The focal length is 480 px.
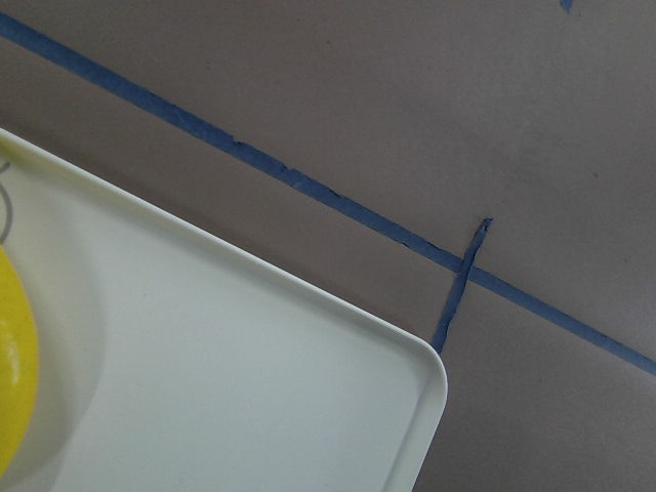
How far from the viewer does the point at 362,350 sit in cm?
28.1

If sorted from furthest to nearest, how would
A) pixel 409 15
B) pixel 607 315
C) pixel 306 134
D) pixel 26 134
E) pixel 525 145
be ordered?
pixel 607 315 > pixel 525 145 > pixel 409 15 > pixel 306 134 > pixel 26 134

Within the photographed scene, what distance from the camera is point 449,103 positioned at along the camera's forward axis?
0.306 m

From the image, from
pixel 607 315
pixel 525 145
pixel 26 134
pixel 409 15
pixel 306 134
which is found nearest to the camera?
pixel 26 134

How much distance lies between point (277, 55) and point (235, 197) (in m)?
0.083

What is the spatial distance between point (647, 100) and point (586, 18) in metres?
0.084

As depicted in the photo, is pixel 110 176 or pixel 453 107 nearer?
pixel 110 176

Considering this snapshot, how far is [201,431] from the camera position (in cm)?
24.9

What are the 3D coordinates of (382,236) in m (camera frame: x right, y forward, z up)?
(0.033, 0.289, 0.008)

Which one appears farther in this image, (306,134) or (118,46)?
(306,134)

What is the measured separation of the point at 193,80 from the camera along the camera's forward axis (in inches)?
9.84

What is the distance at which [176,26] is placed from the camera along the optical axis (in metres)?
0.247

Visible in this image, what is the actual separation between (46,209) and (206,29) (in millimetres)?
123

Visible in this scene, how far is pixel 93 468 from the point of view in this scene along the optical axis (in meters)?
0.231

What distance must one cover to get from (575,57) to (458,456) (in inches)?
11.49

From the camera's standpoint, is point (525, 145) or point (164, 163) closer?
point (164, 163)

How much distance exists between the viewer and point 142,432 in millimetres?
239

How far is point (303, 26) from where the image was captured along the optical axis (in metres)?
0.272

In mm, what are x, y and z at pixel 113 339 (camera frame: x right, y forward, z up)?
(-106, 234, -45)

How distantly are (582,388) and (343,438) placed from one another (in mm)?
191

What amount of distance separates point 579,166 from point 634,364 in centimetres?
16.1

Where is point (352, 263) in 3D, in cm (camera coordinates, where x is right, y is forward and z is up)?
(1.4, 28.2, -0.9)

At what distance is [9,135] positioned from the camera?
0.703 feet
